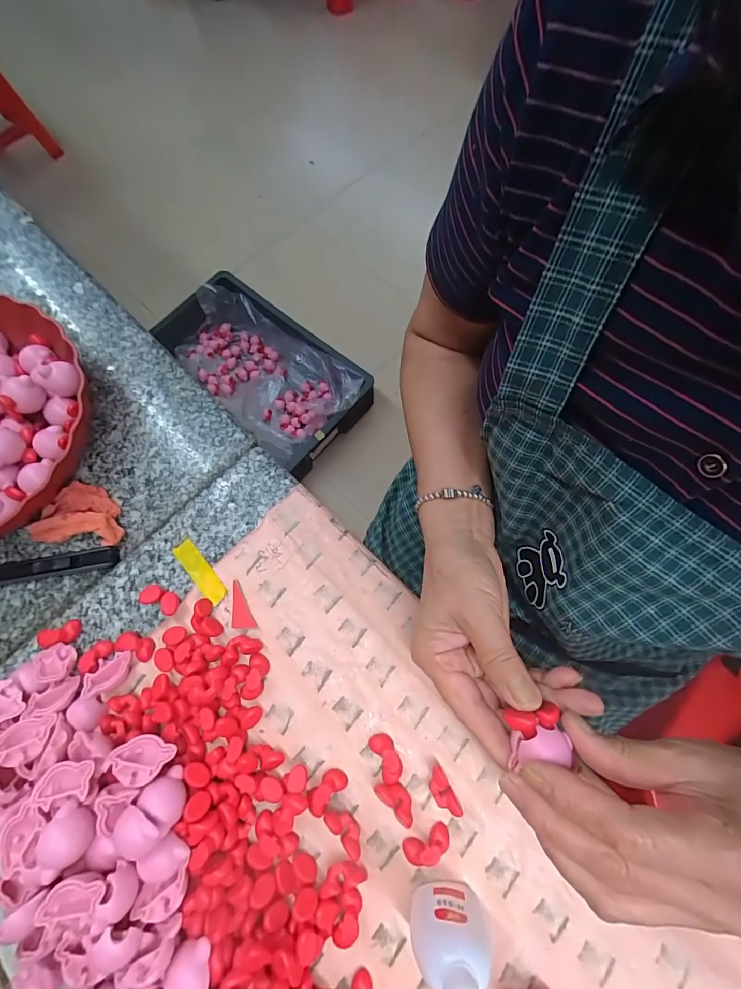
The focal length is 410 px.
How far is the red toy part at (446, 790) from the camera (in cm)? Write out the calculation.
Edges: (434, 764), (460, 816)
Actual size ≈ 4.0 cm
Size in pixels = √((460 - 434)² + (816 - 764)²) = 58 px
Distance = focal length · actual size / size in pixels = 410 · 4.0 / 58 = 28.3 cm
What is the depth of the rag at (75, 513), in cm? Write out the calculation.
Edges: (26, 527), (124, 530)
Actual size ≈ 8.4 cm
Size in pixels = √((124 - 26)² + (530 - 527)²) = 98 px
Distance = focal length · actual size / size in pixels = 410 · 8.4 / 98 = 35.1 cm
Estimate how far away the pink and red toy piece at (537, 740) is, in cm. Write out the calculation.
Edges: (510, 745), (572, 745)
Actual size ≈ 3.4 cm
Size in pixels = 572 - 510 = 62 px
Distance = focal length · actual size / size in pixels = 410 · 3.4 / 62 = 22.5 cm
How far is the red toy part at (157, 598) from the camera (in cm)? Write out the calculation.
Edges: (141, 591), (178, 609)
Actual size ≈ 3.3 cm
Size in pixels = √((178 - 141)² + (609 - 591)²) = 41 px
Distance = focal length · actual size / size in pixels = 410 · 3.3 / 41 = 33.0 cm
